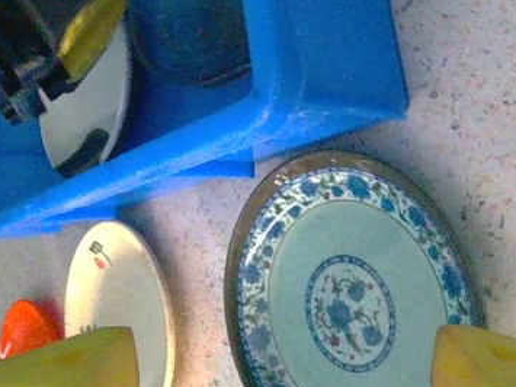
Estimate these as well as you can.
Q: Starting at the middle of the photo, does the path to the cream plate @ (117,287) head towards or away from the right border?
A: away from
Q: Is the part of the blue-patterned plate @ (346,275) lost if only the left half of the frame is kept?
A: yes
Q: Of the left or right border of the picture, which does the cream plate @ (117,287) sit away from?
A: right
